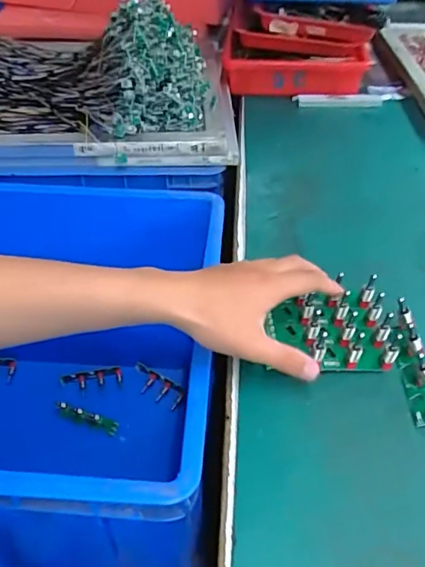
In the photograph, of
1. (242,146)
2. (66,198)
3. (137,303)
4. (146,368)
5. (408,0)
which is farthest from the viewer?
(408,0)

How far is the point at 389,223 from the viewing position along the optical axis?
57.6cm

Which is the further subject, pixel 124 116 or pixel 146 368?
pixel 146 368

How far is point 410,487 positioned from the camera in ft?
1.162

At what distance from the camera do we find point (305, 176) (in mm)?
663

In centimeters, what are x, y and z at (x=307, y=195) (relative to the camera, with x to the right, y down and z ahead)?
(12.3, -11.3, 62.9)

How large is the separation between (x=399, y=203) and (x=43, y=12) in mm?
890

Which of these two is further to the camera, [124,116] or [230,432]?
[124,116]

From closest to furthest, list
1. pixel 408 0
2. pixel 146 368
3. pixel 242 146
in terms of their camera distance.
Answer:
pixel 242 146 → pixel 146 368 → pixel 408 0

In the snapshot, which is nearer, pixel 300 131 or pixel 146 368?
pixel 300 131

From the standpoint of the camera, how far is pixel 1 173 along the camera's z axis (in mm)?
700

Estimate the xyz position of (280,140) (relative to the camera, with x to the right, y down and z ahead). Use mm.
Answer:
(106, -220, 758)

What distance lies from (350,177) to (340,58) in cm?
31.5

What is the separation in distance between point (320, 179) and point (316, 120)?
0.648ft

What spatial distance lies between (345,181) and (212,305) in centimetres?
35.0

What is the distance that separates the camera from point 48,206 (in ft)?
2.183

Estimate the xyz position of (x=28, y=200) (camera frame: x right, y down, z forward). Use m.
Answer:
(-0.249, -0.112, 0.663)

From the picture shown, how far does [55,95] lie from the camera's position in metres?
0.753

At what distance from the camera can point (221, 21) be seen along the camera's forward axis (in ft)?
3.475

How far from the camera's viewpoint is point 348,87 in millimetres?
838

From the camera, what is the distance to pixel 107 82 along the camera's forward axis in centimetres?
70.3

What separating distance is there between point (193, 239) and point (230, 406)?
1.063 ft

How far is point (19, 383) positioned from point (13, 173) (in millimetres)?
389
